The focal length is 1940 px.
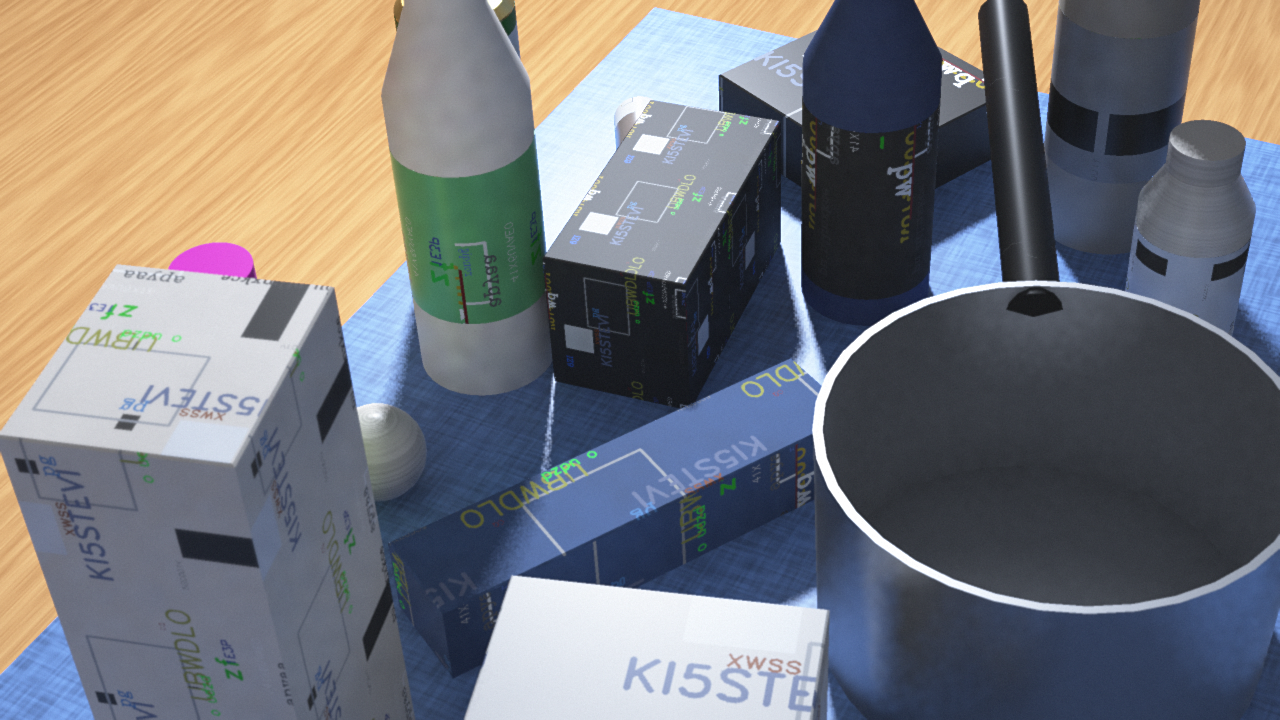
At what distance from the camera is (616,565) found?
740 millimetres

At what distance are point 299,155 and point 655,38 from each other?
4.174ft

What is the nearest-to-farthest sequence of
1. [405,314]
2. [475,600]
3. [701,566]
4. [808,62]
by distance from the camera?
[475,600], [701,566], [808,62], [405,314]

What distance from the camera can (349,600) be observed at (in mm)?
616

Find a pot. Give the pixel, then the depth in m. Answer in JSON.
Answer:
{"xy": [1045, 482], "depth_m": 0.783}

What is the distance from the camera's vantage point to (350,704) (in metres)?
0.628

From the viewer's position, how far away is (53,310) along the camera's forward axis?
2069mm

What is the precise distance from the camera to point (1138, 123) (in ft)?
2.811

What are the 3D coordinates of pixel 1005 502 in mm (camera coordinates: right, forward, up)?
(146, 776, -57)

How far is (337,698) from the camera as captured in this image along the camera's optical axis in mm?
615

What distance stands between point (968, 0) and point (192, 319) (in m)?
2.039

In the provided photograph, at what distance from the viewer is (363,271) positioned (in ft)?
6.876

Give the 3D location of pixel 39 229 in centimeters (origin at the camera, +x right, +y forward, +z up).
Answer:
(-67.5, 218.5, 14.7)

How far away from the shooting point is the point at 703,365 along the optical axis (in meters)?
0.837

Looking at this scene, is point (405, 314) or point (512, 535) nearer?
point (512, 535)

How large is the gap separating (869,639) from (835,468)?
0.263 feet

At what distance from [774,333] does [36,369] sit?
4.309 feet

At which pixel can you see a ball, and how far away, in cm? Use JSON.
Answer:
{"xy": [391, 449], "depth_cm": 77.4}
